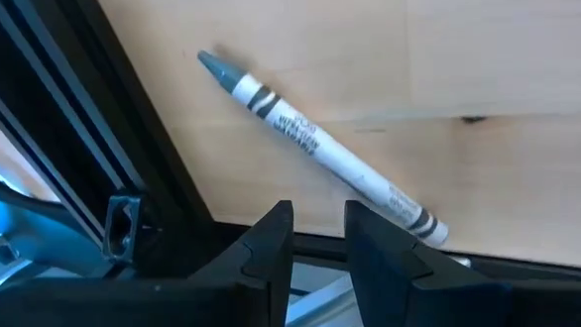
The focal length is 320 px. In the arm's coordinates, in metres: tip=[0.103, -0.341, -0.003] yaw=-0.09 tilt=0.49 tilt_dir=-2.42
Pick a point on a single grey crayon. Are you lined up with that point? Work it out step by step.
Single grey crayon: pixel (319, 146)
Spot straight below the gripper: (331, 193)
Offset right in the image ≈ -0.005 m
Offset up in the image ≈ 0.023 m
Image right, in the arm's axes = (cos(yaw), sin(yaw)) = (cos(-0.09), sin(-0.09)) = (0.996, -0.090)
Image up, in the arm's axes = (-sin(yaw), cos(yaw)) = (0.090, 0.996)
Move = offset right * image right + offset up * image up = -0.005 * (0.996, -0.090) + 0.023 * (0.090, 0.996) = (-0.003, 0.023) m
New position = tip + move = (0.103, -0.341) + (-0.003, 0.023) = (0.100, -0.318) m
Distance to move = sqrt((-0.003)^2 + 0.023^2) = 0.023 m
Lined up (within 0.02 m)? 0.023 >= 0.02, so no
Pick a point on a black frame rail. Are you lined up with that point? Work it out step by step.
Black frame rail: pixel (122, 129)
Spot straight below the gripper: (331, 193)
Offset right in the image ≈ -0.083 m
Offset up in the image ≈ 0.015 m
Image right, in the arm's axes = (cos(yaw), sin(yaw)) = (cos(-0.09), sin(-0.09)) = (0.996, -0.090)
Image up, in the arm's axes = (-sin(yaw), cos(yaw)) = (0.090, 0.996)
Move = offset right * image right + offset up * image up = -0.083 * (0.996, -0.090) + 0.015 * (0.090, 0.996) = (-0.081, 0.022) m
New position = tip + move = (0.103, -0.341) + (-0.081, 0.022) = (0.022, -0.319) m
Distance to move = sqrt((-0.081)^2 + 0.022^2) = 0.084 m
Lined up (within 0.02 m)? 0.084 >= 0.02, so no
